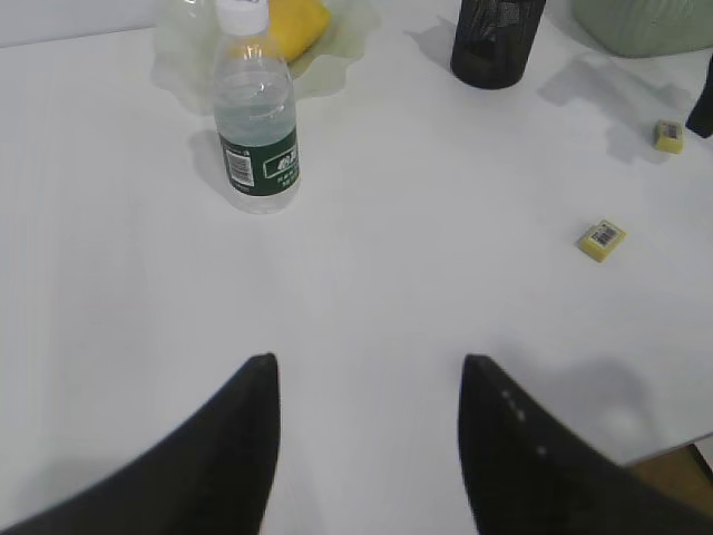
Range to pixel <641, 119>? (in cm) 54 cm.
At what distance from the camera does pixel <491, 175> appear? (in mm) 489 mm.
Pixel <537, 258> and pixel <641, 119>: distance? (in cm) 22 cm.
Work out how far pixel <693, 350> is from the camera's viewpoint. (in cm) 39 cm.
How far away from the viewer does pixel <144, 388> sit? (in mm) 359 mm.
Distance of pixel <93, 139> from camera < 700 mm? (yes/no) Yes.
